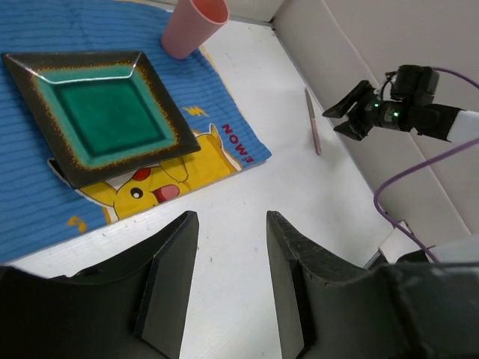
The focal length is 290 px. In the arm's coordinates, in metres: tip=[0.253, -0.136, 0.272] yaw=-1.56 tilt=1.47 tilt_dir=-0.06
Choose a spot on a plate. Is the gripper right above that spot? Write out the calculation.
Plate: pixel (108, 119)
Going straight down, the gripper lands at: (111, 298)
Gap right in the image ≈ -0.059 m
Gap up in the image ≈ 0.240 m
Image right, in the arm's axes = (cos(yaw), sin(yaw)) = (cos(-1.56), sin(-1.56)) = (0.011, -1.000)
Image up, in the arm's axes = (-sin(yaw), cos(yaw)) = (1.000, 0.011)
Move = gap right * image right + gap up * image up = -0.059 * (0.011, -1.000) + 0.240 * (1.000, 0.011) = (0.239, 0.062) m
Target = tip + move = (0.253, -0.136) + (0.239, 0.062) = (0.492, -0.074) m
Length of the move = sqrt(0.239^2 + 0.062^2) = 0.247 m
Lined up (within 0.02 m)? 0.247 >= 0.02, so no
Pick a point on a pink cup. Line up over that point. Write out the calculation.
Pink cup: pixel (197, 19)
Going straight down, the gripper lands at: (111, 298)
Gap right in the image ≈ 0.018 m
Gap up in the image ≈ 0.421 m
Image right, in the arm's axes = (cos(yaw), sin(yaw)) = (cos(-1.56), sin(-1.56)) = (0.011, -1.000)
Image up, in the arm's axes = (-sin(yaw), cos(yaw)) = (1.000, 0.011)
Move = gap right * image right + gap up * image up = 0.018 * (0.011, -1.000) + 0.421 * (1.000, 0.011) = (0.421, -0.013) m
Target = tip + move = (0.253, -0.136) + (0.421, -0.013) = (0.674, -0.149) m
Length of the move = sqrt(0.421^2 + (-0.013)^2) = 0.421 m
Already lined up (within 0.02 m)? 0.421 >= 0.02, so no
